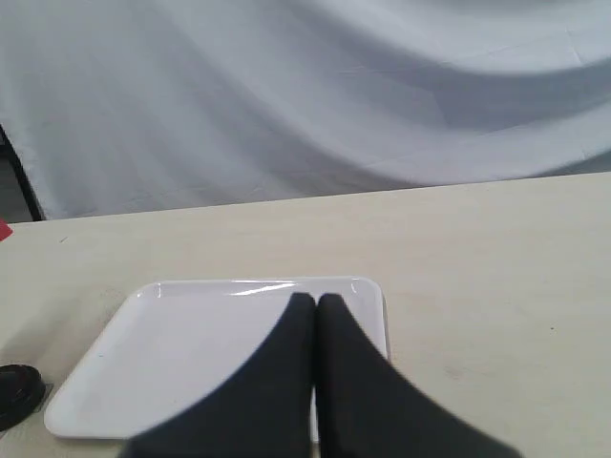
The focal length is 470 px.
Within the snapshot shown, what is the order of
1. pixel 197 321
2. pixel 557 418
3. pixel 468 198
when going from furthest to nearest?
1. pixel 468 198
2. pixel 197 321
3. pixel 557 418

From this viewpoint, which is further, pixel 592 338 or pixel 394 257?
pixel 394 257

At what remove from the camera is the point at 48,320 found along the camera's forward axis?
1.669 feet

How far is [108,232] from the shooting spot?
0.694m

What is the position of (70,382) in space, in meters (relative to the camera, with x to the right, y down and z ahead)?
(-0.199, 0.146, 0.403)

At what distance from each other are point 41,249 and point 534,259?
0.636 meters

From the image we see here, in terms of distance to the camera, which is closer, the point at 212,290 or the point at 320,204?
the point at 212,290

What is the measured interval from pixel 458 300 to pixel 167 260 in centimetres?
35.3

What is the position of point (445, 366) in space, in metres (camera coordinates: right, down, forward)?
(0.116, 0.129, 0.389)

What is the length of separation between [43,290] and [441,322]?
45.5 centimetres

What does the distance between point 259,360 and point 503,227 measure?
0.563 metres

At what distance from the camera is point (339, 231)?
624 mm

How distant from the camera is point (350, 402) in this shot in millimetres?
71

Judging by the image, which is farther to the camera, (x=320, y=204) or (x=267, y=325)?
(x=320, y=204)

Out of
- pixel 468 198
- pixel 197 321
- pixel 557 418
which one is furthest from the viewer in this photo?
pixel 468 198

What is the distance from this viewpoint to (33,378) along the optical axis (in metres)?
0.397

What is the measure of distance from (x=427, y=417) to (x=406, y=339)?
0.374 meters

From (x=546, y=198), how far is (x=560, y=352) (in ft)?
1.018

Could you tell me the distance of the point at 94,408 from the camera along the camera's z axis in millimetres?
381

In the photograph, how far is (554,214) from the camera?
0.605 m

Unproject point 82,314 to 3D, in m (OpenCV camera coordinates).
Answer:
(-0.239, 0.113, 0.511)

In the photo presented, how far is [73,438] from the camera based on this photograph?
1.182 feet

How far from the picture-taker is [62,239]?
2.254 feet
